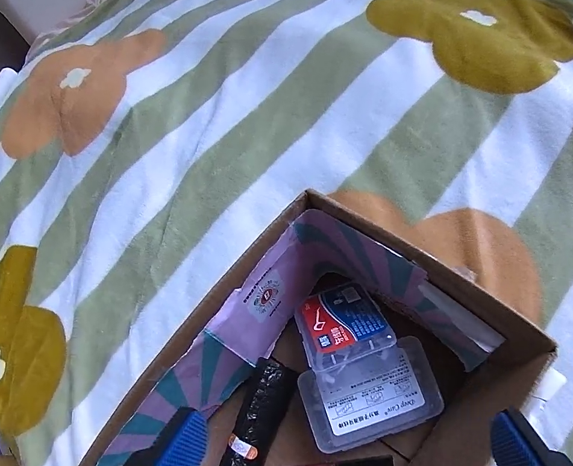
<question>Point 125,336 and point 99,201: which of them is farther from the lens? Answer in a sentence.</question>
<answer>Point 99,201 is farther.</answer>
<question>So is point 120,221 further from the camera than 230 mm, would you say? Answer yes or no.</question>
<answer>yes</answer>
<question>Camera-to-point 405,178 range (mm)? Tell me briefly.</question>
<answer>301 mm or so.</answer>
<question>What's the z-distance of point 417,230 from the camera (mm)? Tell me briefly.</question>
<answer>About 283 mm.</answer>
<question>How long would a straight line from point 417,230 to point 125,336 be (mm)? Tell me briefly.</question>
<answer>About 269 mm apart.</answer>
<question>Taking depth into account, what's the distance between point 120,221 and point 99,201 (mm)? Tell me briefly.</question>
<answer>approx 52 mm</answer>
<question>How far into the scene is point 556,396, counting from the camera (mm)? Answer in a sentence.</question>
<answer>It's about 199 mm away.</answer>
<question>How far does point 372,58 lie from the point of view of this shot (mm)? Answer in a sentence.</question>
<answer>It's about 351 mm away.</answer>
